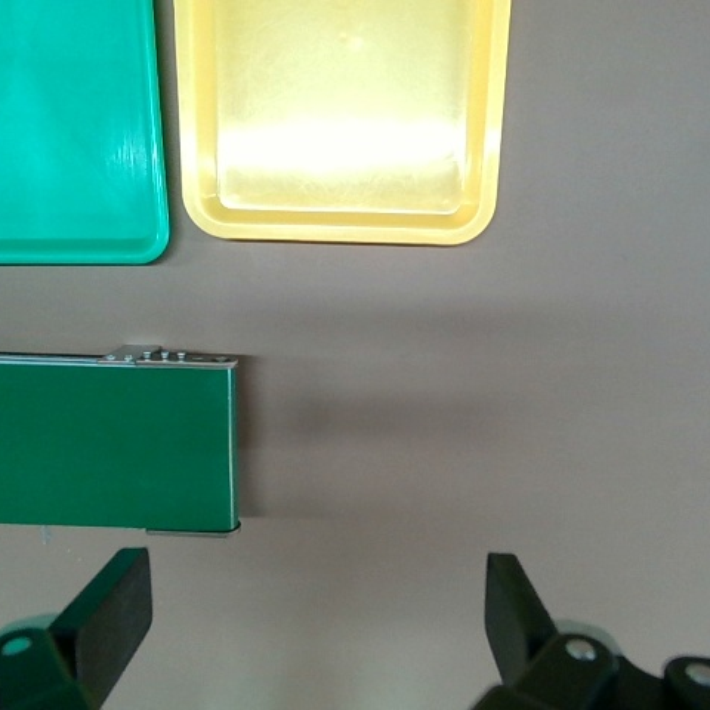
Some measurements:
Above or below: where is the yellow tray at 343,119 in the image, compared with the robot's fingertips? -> above
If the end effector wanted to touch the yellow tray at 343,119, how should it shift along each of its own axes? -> left by 0.1 cm, up by 22.5 cm, forward by 35.5 cm
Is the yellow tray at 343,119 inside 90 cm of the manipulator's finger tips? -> yes
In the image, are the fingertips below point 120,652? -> no
